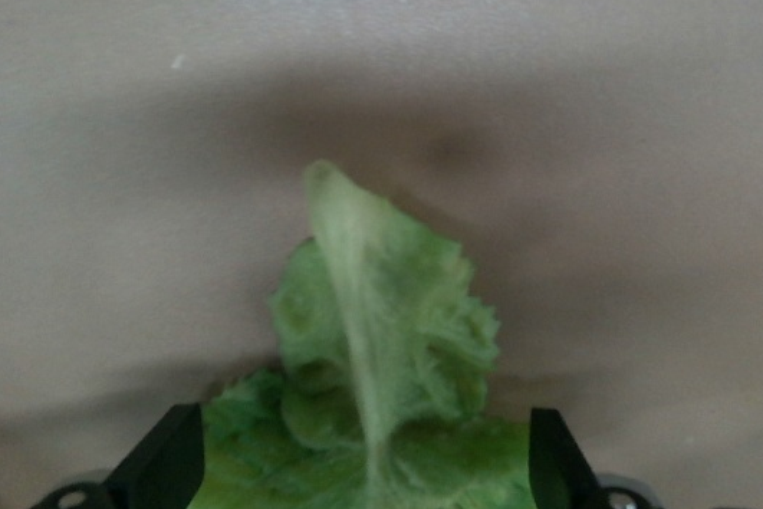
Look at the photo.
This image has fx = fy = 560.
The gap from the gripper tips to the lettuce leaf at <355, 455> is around 0.013 meters.
